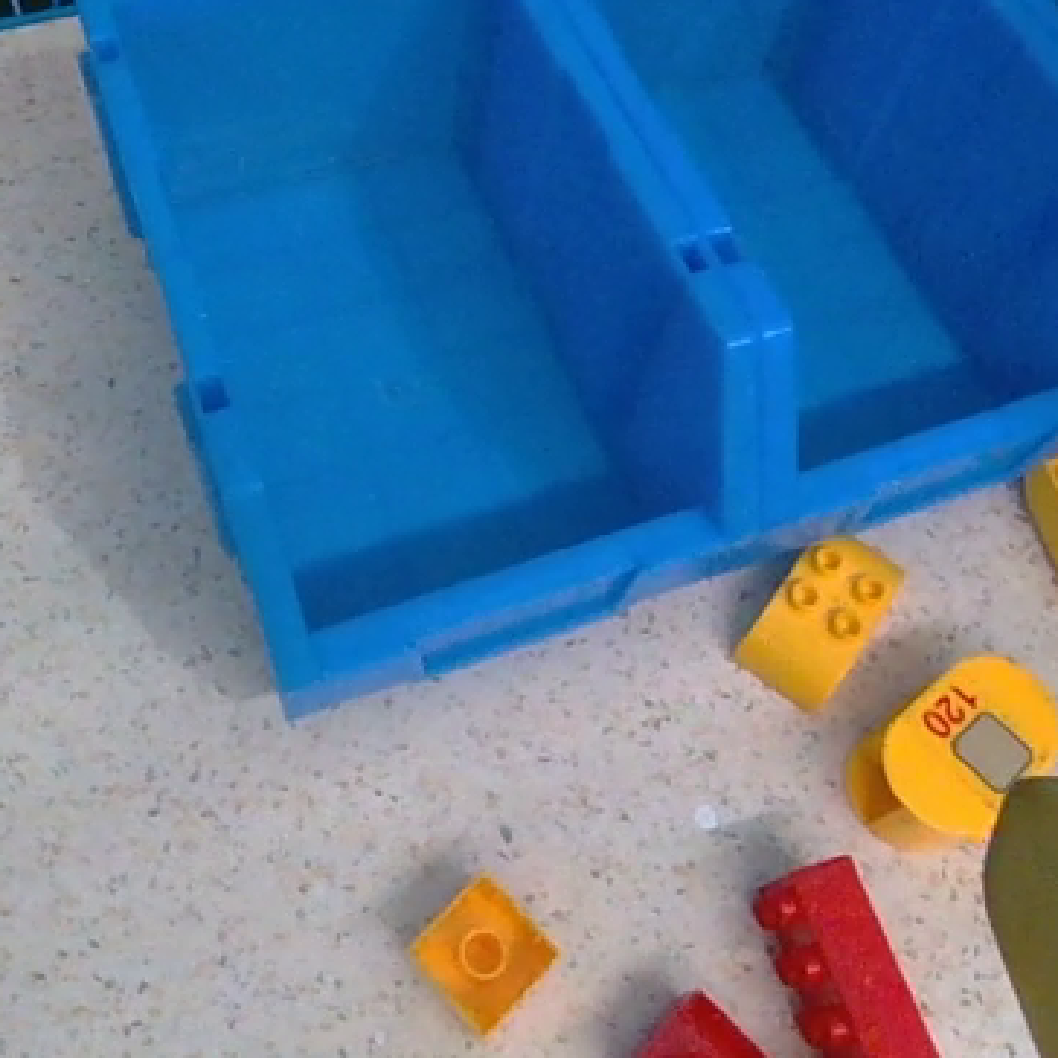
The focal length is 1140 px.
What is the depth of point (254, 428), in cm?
41.9
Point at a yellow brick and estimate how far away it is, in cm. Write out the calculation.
Position in the image: (832, 600)
Opposite edges: (775, 686), (870, 547)
Apparent size = √((870 - 775)² + (686 - 547)²) = 168 px
Physical size ≈ 5.8 cm
Distance from the camera = focal length × physical size / apparent size = 1140 × 5.8 / 168 = 39.4 cm
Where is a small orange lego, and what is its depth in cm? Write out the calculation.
Position in the image: (483, 954)
Opposite edges: (441, 912), (526, 996)
Apparent size = √((526 - 441)² + (996 - 912)²) = 120 px
Physical size ≈ 3.2 cm
Distance from the camera = focal length × physical size / apparent size = 1140 × 3.2 / 120 = 30.4 cm
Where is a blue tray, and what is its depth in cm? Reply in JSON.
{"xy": [626, 233], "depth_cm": 35.0}
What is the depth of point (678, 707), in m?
0.37
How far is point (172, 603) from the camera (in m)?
0.39
